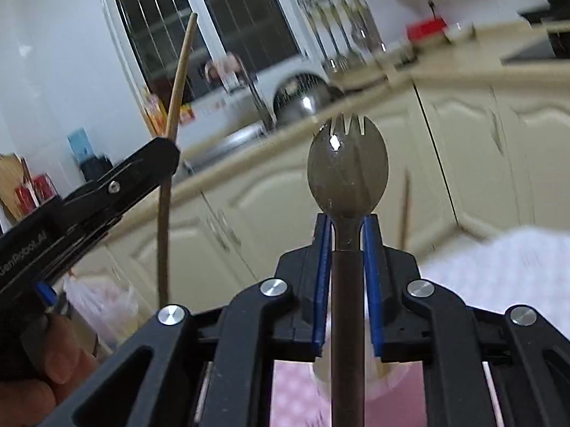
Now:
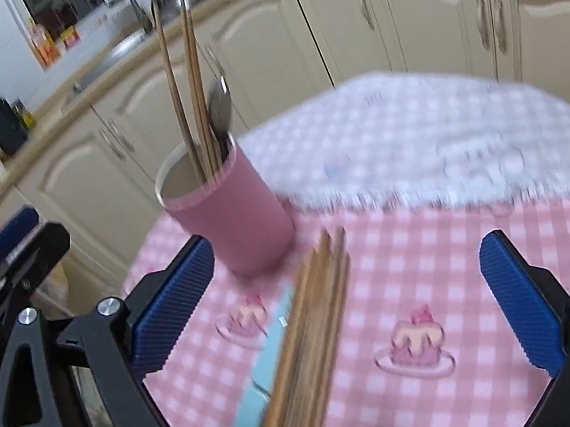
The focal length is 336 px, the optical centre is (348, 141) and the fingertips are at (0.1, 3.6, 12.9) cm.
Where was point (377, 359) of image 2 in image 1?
out of view
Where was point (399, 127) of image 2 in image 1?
[558, 297]
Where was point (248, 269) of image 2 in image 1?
out of view
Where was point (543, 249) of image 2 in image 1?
out of view
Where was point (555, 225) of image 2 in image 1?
out of view
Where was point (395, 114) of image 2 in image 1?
[552, 280]
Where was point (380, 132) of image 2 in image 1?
[539, 301]
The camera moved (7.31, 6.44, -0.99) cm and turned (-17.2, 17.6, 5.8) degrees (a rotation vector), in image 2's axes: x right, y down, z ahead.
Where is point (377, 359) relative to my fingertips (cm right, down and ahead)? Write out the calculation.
Match in image 1: out of view, so can't triangulate
Estimated depth ≈ 19.7 cm
Right of the camera ≈ 2.0 cm
Down from the camera ≈ 15.2 cm
Offset = (right, down, depth) - fingertips = (2.0, 15.2, 19.7) - (0.1, 3.6, 12.9) = (1.9, 11.6, 6.8) cm
If I closed now, would that point be between the fingertips? no
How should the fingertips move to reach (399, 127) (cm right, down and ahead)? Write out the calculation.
Match in image 1: (558, 297)
Lens distortion: too large to triangulate
Estimated depth ≈ 36.0 cm
Right of the camera = (x - centre x) × depth / focal length = (399 - 348) × 36.0 / 336 = 5.5 cm
Down from the camera = (y - centre y) × depth / focal length = (127 - 141) × 36.0 / 336 = -1.5 cm
Offset = (right, down, depth) - fingertips = (5.5, -1.5, 36.0) - (0.1, 3.6, 12.9) = (5.4, -5.1, 23.1) cm
If I closed now, would that point be between the fingertips? no
